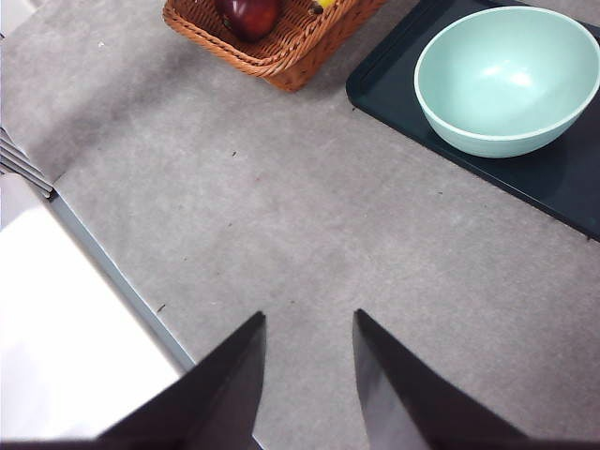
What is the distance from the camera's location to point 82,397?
341mm

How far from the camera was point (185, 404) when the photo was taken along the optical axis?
0.076 meters

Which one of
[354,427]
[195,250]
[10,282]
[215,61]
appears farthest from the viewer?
[215,61]

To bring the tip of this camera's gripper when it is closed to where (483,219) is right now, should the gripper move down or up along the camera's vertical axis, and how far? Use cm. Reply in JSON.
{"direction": "up", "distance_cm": 3.2}

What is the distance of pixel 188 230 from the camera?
0.387m

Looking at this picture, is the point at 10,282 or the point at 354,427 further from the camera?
the point at 10,282

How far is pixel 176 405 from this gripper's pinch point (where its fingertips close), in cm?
5.4

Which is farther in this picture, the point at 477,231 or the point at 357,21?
the point at 357,21

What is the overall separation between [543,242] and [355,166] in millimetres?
154

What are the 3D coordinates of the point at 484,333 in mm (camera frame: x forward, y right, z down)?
(281, 117, 73)

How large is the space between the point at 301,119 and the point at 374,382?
340 millimetres

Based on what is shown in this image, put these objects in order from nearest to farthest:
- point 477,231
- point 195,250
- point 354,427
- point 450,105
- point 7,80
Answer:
point 354,427, point 477,231, point 450,105, point 195,250, point 7,80

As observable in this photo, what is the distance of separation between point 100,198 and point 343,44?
0.295 m

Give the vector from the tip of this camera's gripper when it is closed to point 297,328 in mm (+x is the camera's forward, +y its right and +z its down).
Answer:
(193, -8, 49)

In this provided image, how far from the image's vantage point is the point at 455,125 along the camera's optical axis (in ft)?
1.133

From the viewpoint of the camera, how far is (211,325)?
1.110 ft

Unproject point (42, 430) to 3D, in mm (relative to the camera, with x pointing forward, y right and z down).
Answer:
(338, -212, 166)

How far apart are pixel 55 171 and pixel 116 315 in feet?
0.689

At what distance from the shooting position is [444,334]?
0.941ft

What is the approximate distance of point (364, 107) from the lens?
0.384 metres

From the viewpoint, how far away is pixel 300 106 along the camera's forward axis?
414mm

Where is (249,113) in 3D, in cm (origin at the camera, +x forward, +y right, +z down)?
(42.9, -5.8, -11.1)

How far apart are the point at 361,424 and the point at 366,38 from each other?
352mm

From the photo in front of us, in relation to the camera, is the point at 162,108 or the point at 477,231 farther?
the point at 162,108

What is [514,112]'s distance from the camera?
34.2 cm

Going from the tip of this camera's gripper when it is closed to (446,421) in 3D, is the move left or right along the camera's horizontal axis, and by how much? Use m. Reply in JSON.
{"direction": "right", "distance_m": 0.022}

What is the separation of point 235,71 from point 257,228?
19.8 centimetres
